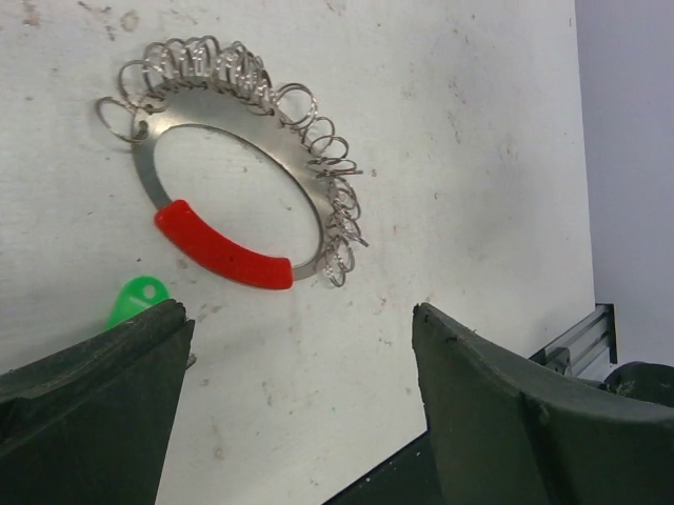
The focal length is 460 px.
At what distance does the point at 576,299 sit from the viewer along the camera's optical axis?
0.610 meters

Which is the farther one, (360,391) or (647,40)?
(647,40)

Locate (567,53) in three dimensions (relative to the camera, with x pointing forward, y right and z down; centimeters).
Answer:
(61.3, 30.2, -26.2)

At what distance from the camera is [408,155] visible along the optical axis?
1.109 ft

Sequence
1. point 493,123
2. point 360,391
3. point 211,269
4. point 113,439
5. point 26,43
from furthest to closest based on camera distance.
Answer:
1. point 493,123
2. point 360,391
3. point 211,269
4. point 26,43
5. point 113,439

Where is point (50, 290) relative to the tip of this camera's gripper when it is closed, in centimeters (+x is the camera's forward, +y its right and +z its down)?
(1.6, -9.5, -0.4)

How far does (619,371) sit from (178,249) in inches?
16.50

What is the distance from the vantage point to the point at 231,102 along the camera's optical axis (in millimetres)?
226

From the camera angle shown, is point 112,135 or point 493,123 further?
point 493,123

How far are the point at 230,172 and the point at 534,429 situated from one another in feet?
0.624

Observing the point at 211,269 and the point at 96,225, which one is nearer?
the point at 96,225

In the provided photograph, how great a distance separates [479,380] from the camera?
0.088 m

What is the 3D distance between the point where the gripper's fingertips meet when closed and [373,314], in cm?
16.0

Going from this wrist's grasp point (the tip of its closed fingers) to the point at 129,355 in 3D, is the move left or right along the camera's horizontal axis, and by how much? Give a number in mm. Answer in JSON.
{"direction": "left", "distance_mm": 34}

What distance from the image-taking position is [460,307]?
38.7cm

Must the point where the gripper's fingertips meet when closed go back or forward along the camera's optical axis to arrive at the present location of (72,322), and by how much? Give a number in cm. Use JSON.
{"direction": "forward", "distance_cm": 2.1}

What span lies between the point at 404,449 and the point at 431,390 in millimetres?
226

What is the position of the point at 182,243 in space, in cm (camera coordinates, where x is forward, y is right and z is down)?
(20.2, -7.0, -0.4)

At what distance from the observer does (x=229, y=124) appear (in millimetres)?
225

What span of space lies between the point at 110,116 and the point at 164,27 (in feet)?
0.169

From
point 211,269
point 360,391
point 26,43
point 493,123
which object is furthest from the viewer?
point 493,123

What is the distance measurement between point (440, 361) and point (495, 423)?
0.036m

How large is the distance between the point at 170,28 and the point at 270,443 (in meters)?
0.210

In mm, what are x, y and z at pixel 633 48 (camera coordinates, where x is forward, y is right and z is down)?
(643, 406, -279)

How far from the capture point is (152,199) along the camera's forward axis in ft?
0.639

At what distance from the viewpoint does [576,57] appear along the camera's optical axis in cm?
64.3

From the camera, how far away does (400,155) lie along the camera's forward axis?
0.331 m
